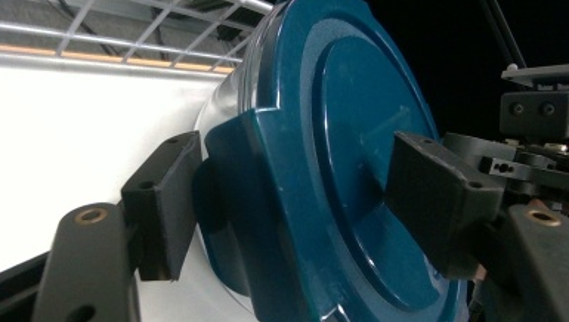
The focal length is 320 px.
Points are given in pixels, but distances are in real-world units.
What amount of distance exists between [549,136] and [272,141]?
8.89 inches

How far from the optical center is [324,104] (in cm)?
11.0

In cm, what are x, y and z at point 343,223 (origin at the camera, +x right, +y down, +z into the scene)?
(1.9, 2.0, 10.2)

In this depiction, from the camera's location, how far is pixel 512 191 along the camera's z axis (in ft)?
0.588

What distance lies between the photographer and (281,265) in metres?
0.079

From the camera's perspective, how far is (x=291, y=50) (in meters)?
0.094

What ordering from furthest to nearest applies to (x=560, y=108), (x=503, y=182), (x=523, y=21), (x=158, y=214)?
(x=523, y=21) → (x=560, y=108) → (x=503, y=182) → (x=158, y=214)

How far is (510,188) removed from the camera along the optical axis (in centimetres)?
17.6

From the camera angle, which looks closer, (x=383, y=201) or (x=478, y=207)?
(x=478, y=207)

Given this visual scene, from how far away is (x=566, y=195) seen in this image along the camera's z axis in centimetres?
17.6

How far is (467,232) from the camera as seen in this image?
0.245 feet

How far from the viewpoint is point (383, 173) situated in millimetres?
132

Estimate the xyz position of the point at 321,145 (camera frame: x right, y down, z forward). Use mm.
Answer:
(11, -5, 100)

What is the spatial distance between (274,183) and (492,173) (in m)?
0.137

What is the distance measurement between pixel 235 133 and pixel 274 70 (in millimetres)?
22

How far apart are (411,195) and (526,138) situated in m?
0.197

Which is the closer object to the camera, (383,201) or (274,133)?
(274,133)

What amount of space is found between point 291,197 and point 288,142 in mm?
14

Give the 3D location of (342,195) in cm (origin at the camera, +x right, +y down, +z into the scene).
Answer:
(1.8, 1.1, 10.1)

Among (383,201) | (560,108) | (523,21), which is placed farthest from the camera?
(523,21)

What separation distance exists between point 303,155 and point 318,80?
1.52 inches

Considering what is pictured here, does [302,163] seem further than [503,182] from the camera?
No

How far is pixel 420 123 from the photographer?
18.7 centimetres
